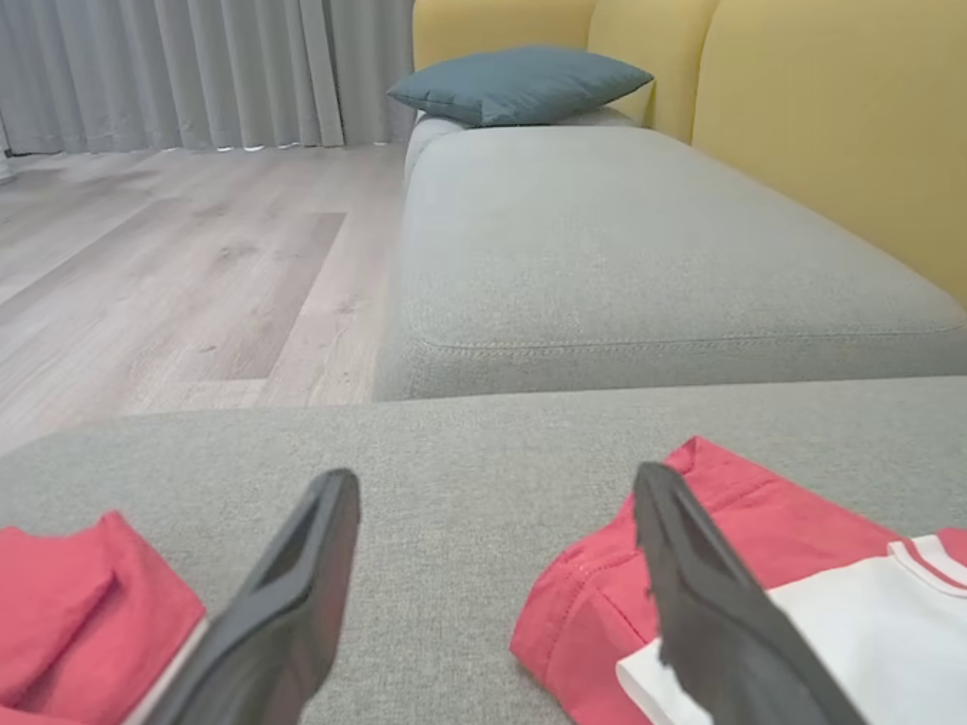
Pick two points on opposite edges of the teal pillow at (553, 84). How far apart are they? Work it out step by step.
Real size ≈ 65.0 cm
Endpoints: (390, 90), (650, 82)
Size in pixels = sqrt((650 - 390)^2 + (90 - 82)^2) = 260 px
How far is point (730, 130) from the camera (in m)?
1.308
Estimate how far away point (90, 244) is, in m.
2.041
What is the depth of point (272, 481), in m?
0.352
